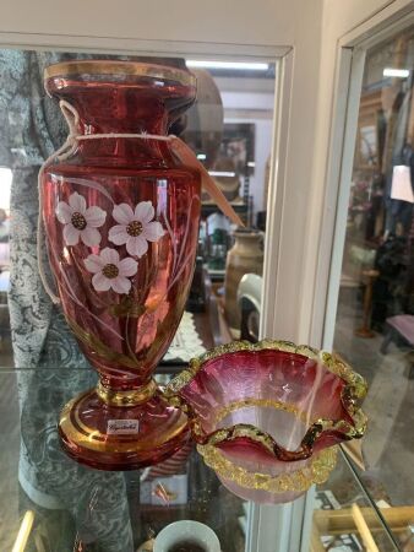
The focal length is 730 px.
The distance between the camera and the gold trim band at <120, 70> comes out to 19.8 inches.
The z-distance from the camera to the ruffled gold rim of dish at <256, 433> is 18.0 inches.
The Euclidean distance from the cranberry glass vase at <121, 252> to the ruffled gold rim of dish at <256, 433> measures 6.5 inches.
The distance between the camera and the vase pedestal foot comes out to 22.9 inches.
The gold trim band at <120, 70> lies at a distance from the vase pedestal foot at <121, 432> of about 10.9 inches.
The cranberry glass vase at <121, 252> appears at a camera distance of 20.9 inches.
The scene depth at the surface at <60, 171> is 20.7 inches.
